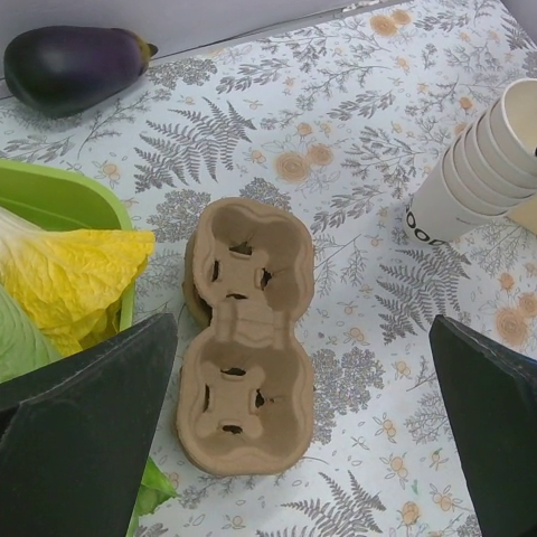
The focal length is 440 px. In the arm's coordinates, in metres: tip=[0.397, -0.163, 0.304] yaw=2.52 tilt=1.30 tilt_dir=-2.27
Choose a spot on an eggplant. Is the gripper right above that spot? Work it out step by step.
Eggplant: pixel (62, 69)
Going straight down, the gripper lands at: (230, 403)
Offset right in the picture ≈ -0.181 m
Offset up in the picture ≈ 0.286 m
Picture right, in the arm's axes = (cos(yaw), sin(yaw)) = (cos(2.52), sin(2.52)) = (-0.813, 0.582)
Picture up, in the arm's axes = (-sin(yaw), cos(yaw)) = (-0.582, -0.813)
Move = offset right * picture right + offset up * picture up = -0.181 * (-0.813, 0.582) + 0.286 * (-0.582, -0.813) = (-0.019, -0.338) m
Goal = tip + move = (0.397, -0.163) + (-0.019, -0.338) = (0.378, -0.501) m
Distance to move = sqrt((-0.019)^2 + (-0.338)^2) = 0.339 m
Lined up (within 0.02 m)? 0.339 >= 0.02, so no
